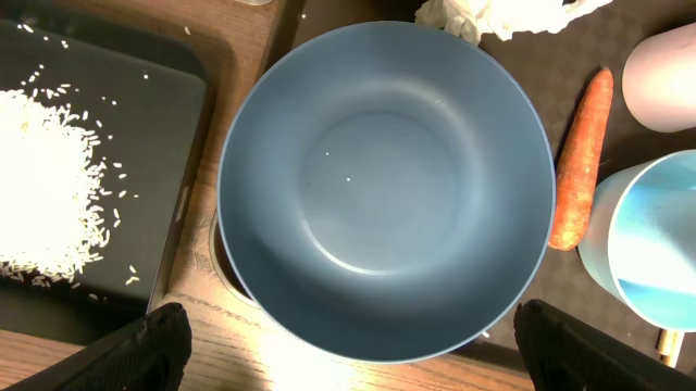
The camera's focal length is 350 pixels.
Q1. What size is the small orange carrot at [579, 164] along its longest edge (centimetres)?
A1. 12.8 cm

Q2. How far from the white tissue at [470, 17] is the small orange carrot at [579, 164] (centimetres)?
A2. 12.6 cm

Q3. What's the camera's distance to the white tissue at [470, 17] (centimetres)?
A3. 23.5 cm

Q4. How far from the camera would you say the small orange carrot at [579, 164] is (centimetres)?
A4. 24.3 cm

